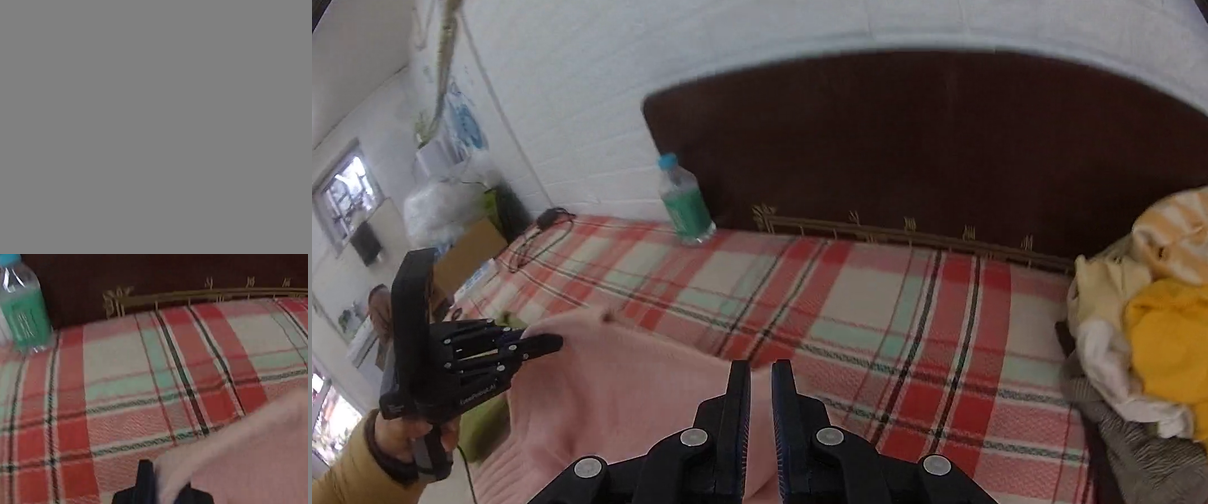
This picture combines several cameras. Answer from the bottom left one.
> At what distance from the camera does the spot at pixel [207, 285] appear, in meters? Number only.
0.369
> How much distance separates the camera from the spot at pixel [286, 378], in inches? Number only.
10.8
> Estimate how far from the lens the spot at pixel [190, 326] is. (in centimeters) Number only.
33.9
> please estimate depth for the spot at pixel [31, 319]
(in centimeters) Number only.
30.3
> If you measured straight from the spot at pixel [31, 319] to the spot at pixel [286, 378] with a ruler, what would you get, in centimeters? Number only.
30.9
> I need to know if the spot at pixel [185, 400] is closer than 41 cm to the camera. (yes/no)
yes
